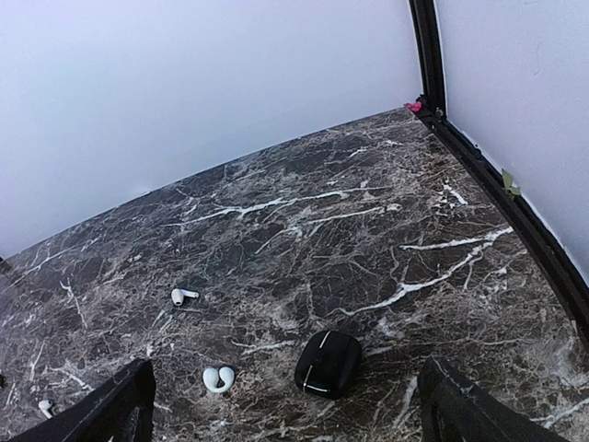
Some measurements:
<question>So how far away from us is pixel [216, 378] in this picture?</question>
<answer>Approximately 24.6 centimeters.</answer>
<question>Where along the depth axis is pixel [297, 32], counting from the camera?</question>
<answer>Approximately 41.8 centimeters.</answer>
<question>Which lies at the greater depth: pixel [102, 193] or pixel [224, 431]?</question>
<answer>Pixel [102, 193].</answer>
